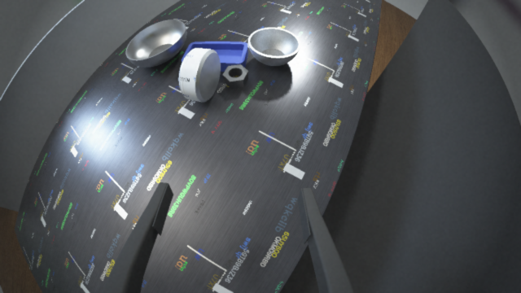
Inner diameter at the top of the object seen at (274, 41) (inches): 3.5 inches
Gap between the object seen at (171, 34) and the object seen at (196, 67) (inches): 3.0 inches
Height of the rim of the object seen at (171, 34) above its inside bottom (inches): 1.9 inches
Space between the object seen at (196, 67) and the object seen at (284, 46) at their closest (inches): 2.3 inches
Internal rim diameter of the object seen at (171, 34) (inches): 5.4 inches
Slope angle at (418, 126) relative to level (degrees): 90°
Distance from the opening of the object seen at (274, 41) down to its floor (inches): 1.5 inches
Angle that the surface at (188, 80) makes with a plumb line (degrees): 35°
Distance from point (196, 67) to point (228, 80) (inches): 3.0 inches
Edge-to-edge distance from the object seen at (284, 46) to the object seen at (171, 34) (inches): 5.3 inches
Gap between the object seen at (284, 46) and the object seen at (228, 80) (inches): 1.1 inches
